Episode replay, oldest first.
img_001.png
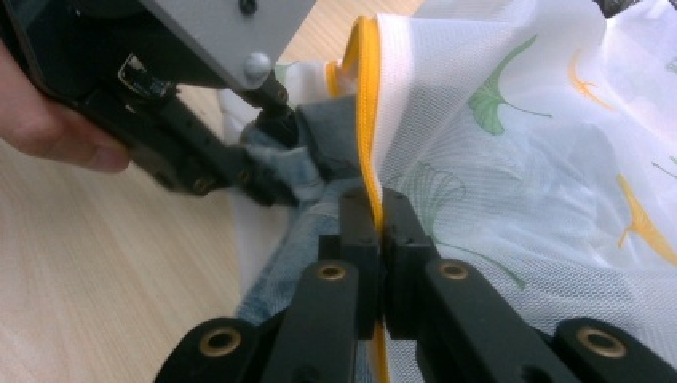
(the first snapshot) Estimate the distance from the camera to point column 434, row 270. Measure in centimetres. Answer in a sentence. It's about 7.0 cm away.
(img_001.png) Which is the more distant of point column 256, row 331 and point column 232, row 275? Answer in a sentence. The more distant is point column 232, row 275.
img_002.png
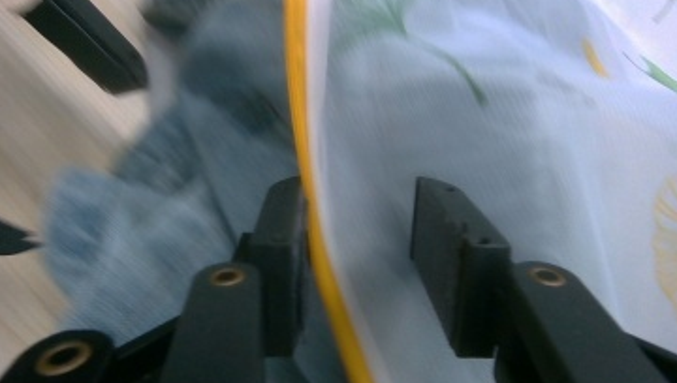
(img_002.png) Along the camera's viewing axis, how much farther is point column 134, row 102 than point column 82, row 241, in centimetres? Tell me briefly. Just about 3.1 cm.
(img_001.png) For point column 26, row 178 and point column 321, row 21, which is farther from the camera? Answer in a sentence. Point column 321, row 21 is deeper.
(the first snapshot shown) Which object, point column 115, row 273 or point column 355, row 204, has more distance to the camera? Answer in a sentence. Point column 115, row 273 lies farther out.
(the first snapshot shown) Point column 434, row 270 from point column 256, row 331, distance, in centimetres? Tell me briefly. roughly 3.6 cm
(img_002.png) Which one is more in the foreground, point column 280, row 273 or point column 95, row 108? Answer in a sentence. Point column 280, row 273 is closer to the camera.
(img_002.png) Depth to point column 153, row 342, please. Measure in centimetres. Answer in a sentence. Its depth is about 6.1 cm.
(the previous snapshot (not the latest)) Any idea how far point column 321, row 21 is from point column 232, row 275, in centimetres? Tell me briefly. About 21.2 cm.
